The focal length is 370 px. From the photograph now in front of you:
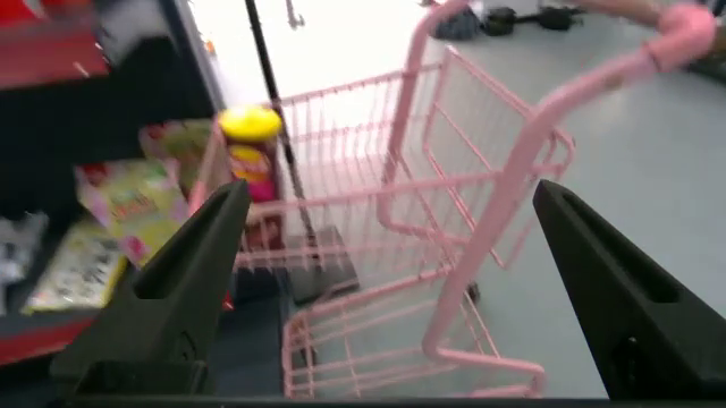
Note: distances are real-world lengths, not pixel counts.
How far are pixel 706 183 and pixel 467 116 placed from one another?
1.100 m

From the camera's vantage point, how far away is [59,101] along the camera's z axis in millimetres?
670

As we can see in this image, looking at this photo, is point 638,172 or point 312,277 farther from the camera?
point 638,172

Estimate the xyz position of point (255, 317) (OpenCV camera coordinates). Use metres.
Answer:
(-0.291, 0.317, 1.033)

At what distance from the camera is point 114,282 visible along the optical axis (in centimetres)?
64.7

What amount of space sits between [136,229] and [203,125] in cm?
22.6

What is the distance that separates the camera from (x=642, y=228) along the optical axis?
1357 millimetres

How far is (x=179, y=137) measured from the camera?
2.321 ft

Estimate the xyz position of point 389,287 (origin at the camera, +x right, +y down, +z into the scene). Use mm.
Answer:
(85, 246, 1097)

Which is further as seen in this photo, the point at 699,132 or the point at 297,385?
the point at 699,132

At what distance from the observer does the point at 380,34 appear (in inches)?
120.40

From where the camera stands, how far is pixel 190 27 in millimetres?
663

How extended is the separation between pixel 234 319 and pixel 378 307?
418 mm

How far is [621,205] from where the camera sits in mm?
1448

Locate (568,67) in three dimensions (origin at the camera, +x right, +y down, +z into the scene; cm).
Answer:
(143.2, -94.2, 254.6)

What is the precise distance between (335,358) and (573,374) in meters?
0.628

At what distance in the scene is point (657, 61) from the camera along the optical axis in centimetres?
34.9

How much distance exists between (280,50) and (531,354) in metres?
2.701

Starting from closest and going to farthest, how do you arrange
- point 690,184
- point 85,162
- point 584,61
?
point 85,162 → point 690,184 → point 584,61

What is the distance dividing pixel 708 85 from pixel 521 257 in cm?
186.5

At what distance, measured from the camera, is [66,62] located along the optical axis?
1.233 ft

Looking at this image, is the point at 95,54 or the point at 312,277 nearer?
the point at 95,54

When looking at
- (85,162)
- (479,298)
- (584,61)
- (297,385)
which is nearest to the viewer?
(85,162)
